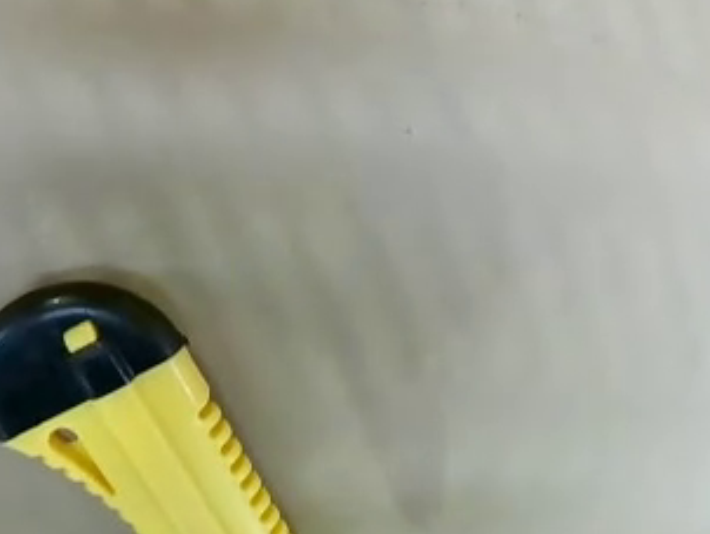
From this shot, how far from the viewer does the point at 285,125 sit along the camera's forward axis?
142mm

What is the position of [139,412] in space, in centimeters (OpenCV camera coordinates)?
(-3.6, 2.4, 13.8)

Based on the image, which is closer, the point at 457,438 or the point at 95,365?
the point at 95,365

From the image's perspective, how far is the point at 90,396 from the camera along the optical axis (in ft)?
0.445

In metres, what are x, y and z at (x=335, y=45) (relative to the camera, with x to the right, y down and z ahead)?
(-0.003, -0.037, 0.141)

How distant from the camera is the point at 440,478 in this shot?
0.538ft

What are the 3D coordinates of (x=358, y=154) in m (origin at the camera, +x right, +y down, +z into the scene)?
(0.001, -0.020, 0.146)

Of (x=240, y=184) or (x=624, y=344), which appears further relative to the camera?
(x=624, y=344)

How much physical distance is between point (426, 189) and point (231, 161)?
1.35 inches

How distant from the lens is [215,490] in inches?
5.71

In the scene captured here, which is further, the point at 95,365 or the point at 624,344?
the point at 624,344

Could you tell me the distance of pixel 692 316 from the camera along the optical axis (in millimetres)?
165

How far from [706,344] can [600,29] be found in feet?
0.221

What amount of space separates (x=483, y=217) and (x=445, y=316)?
0.019 meters

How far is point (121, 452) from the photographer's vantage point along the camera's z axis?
13.9cm

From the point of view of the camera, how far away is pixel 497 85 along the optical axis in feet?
0.482

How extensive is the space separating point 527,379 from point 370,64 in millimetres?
66

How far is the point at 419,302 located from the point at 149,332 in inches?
1.94

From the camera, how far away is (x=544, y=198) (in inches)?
6.04

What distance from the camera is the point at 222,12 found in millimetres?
136

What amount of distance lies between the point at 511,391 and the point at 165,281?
2.72 inches
